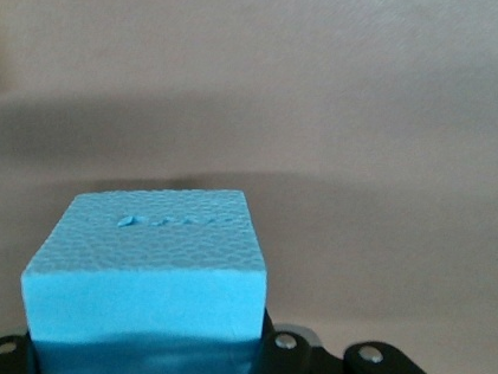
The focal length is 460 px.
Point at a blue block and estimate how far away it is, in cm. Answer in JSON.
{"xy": [143, 287], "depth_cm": 10.9}
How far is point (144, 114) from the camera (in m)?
0.21
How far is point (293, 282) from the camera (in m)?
0.22
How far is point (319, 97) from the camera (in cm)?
20.0
